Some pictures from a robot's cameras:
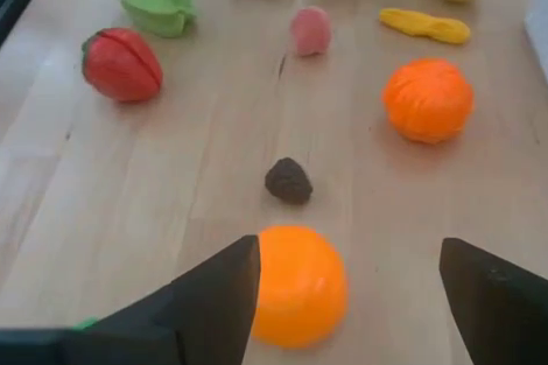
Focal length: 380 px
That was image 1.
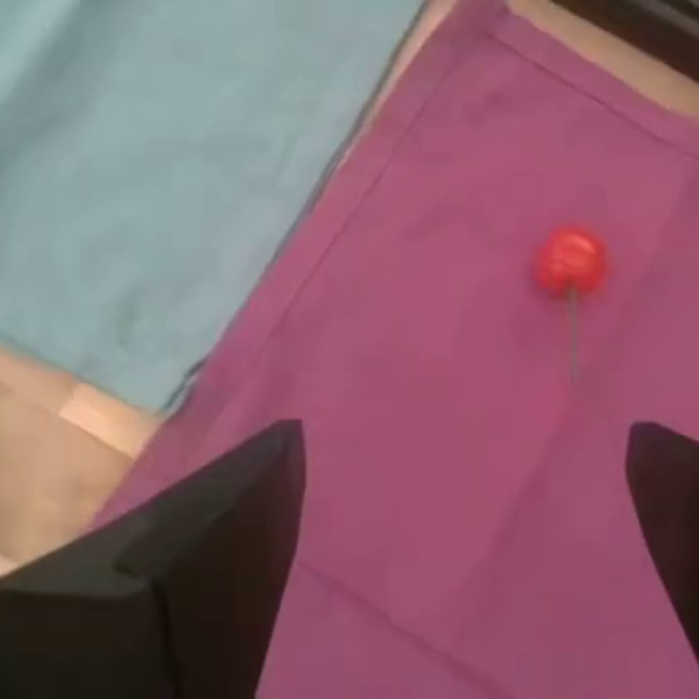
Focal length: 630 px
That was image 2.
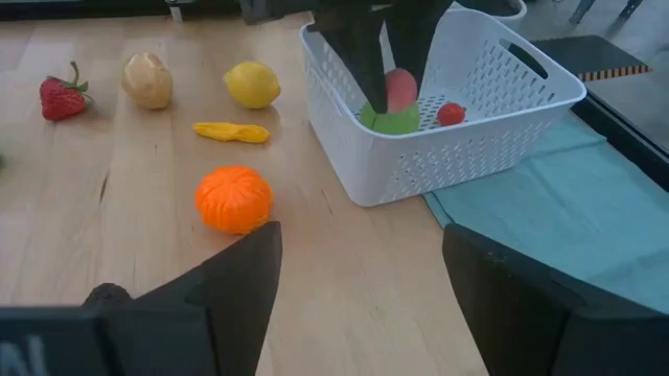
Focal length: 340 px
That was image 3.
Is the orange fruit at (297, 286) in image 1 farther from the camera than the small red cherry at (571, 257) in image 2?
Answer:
no
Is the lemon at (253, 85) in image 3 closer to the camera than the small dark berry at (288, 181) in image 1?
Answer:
no
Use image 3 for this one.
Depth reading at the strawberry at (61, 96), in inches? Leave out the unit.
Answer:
11
